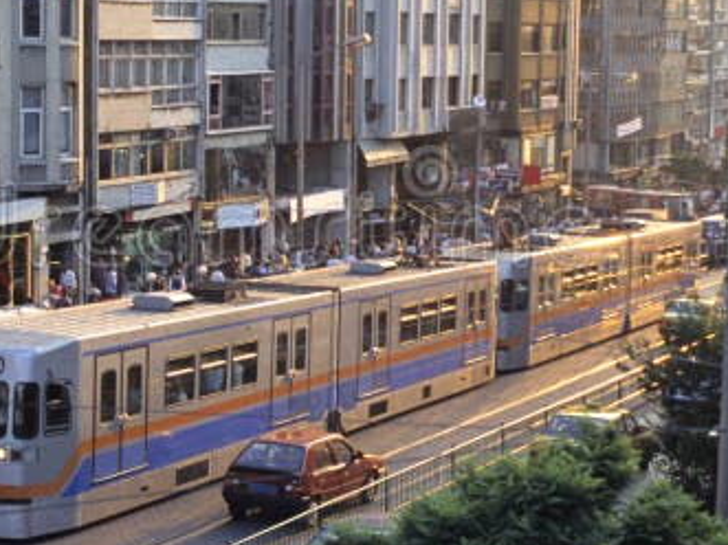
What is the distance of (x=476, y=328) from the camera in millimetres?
40722

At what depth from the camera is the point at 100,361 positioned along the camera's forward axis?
26332 millimetres

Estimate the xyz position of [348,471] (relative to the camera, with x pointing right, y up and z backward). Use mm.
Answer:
(-232, -2938, -28026)

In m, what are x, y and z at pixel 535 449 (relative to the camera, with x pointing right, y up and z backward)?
(1.47, -1.51, -16.30)

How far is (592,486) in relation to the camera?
49.3 ft

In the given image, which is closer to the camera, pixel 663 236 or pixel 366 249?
pixel 663 236

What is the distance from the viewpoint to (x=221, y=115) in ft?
200

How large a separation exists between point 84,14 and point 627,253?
16468 mm

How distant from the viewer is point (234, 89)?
61736 mm

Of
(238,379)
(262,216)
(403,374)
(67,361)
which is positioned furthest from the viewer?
(262,216)

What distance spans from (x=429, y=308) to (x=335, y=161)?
1258 inches

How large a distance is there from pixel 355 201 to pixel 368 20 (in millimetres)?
6883

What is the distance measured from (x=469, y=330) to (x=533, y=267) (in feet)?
14.2

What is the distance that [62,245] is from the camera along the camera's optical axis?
173 ft

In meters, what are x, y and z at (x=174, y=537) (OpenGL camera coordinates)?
(-2.67, -3.74, -26.71)

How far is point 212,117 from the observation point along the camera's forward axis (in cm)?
6031

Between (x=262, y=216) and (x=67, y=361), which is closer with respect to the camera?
(x=67, y=361)

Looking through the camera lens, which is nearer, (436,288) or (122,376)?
(122,376)

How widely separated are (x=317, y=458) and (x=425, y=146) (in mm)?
50939

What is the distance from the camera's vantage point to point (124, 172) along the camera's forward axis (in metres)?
55.2

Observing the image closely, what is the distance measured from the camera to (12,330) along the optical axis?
26114 mm

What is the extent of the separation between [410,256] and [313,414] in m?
8.16

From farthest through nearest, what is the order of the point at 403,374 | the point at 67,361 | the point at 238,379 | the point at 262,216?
1. the point at 262,216
2. the point at 403,374
3. the point at 238,379
4. the point at 67,361
